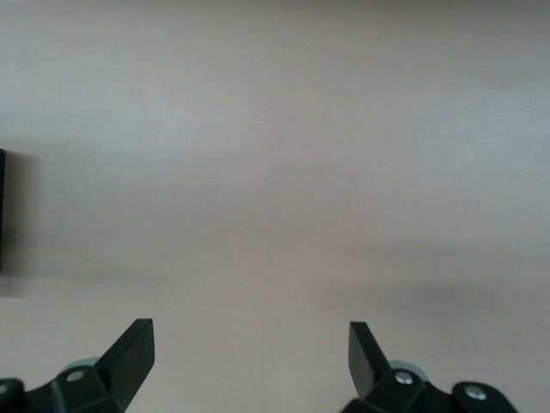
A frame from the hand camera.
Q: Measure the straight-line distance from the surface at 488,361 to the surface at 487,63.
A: 49 centimeters
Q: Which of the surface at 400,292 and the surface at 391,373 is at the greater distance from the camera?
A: the surface at 400,292
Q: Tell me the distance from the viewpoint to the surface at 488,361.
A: 56 centimeters
